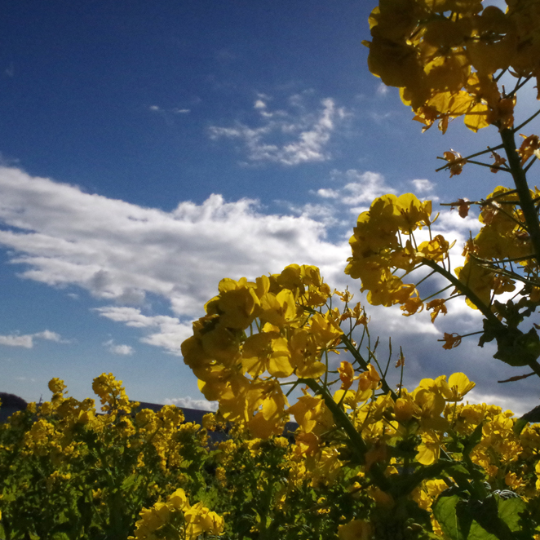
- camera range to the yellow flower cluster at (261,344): 29.9 cm
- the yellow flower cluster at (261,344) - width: 7.1 cm
